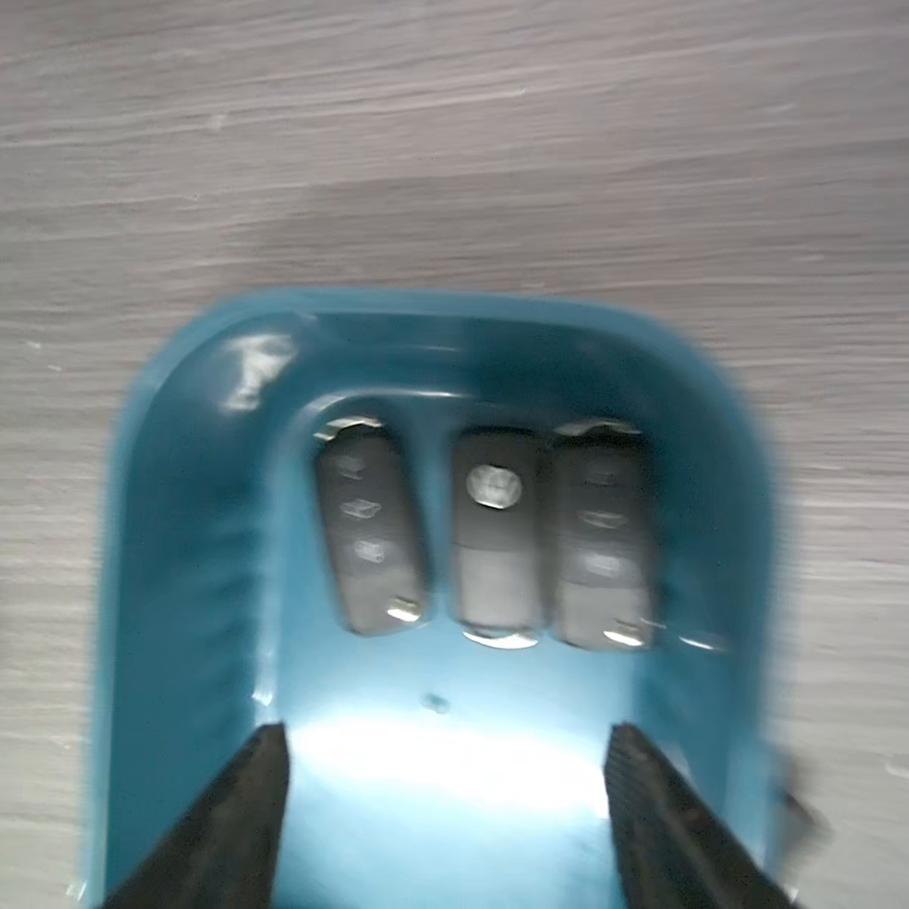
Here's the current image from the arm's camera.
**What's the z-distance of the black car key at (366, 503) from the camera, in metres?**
From the lens, the black car key at (366, 503) is about 0.164 m away.

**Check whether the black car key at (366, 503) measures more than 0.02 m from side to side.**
Yes.

